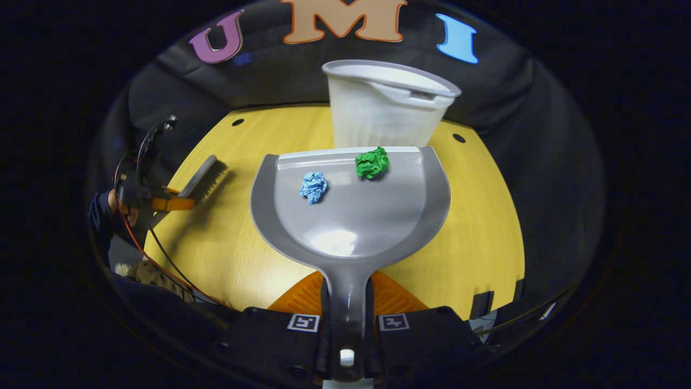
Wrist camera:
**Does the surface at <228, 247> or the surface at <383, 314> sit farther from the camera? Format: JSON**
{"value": "surface at <228, 247>"}

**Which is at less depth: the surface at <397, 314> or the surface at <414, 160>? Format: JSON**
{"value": "surface at <397, 314>"}

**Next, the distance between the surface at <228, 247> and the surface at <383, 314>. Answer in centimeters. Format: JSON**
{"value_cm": 27.9}

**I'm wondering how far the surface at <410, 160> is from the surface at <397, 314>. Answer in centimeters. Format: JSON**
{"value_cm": 18.7}

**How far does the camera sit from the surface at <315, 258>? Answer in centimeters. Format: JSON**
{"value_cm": 14.8}

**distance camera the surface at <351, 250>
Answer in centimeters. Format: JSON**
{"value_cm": 16.4}

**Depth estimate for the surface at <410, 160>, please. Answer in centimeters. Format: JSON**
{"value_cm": 20.1}

